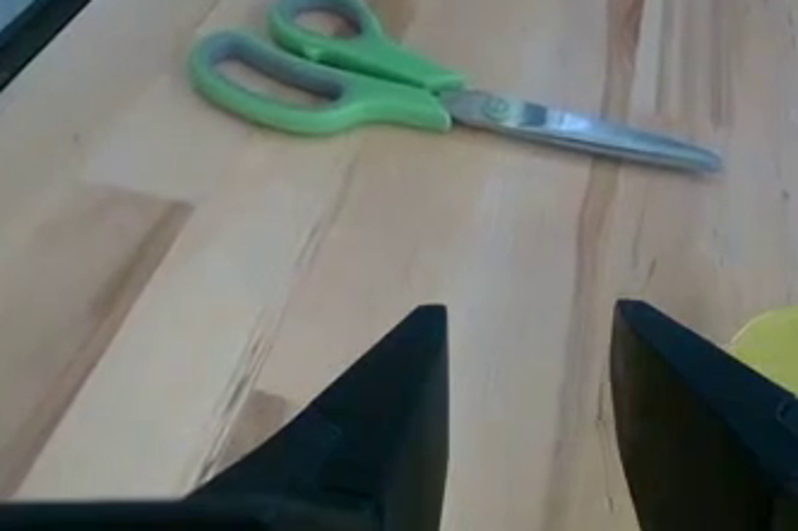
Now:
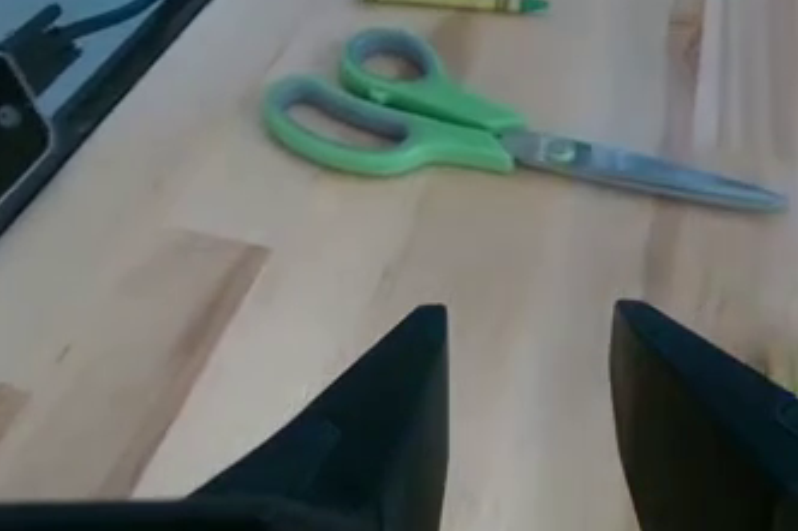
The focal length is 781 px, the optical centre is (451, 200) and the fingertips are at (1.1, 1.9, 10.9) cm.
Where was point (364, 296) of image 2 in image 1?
[292, 255]
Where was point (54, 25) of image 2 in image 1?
out of view
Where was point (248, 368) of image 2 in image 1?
[171, 328]
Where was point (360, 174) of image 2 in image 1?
[292, 131]
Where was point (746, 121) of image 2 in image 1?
[685, 85]
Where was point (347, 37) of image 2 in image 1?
out of view
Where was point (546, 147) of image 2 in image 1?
[486, 106]
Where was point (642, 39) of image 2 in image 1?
[585, 3]
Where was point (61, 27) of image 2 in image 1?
out of view
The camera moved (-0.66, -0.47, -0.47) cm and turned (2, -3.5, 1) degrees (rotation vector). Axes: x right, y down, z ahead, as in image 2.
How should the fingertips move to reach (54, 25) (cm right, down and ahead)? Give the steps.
In image 1: out of view, so can't triangulate
Estimated depth ≈ 29.1 cm
Right of the camera ≈ -15.0 cm
Down from the camera ≈ -6.6 cm
Offset = (right, down, depth) - fingertips = (-15.0, -6.6, 29.1) - (1.1, 1.9, 10.9) = (-16.1, -8.5, 18.2) cm
Would closing now pinch that exact spot? no
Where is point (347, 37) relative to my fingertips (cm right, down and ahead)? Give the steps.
In image 1: out of view, so can't triangulate
Estimated depth ≈ 34.4 cm
Right of the camera = (x - centre x) · depth / focal length = (347 - 451) · 34.4 / 781 = -4.6 cm
Down from the camera = (y - centre y) · depth / focal length = (37 - 200) · 34.4 / 781 = -7.2 cm
Offset = (right, down, depth) - fingertips = (-4.6, -7.2, 34.4) - (1.1, 1.9, 10.9) = (-5.7, -9.1, 23.5) cm
Would closing now pinch that exact spot? no
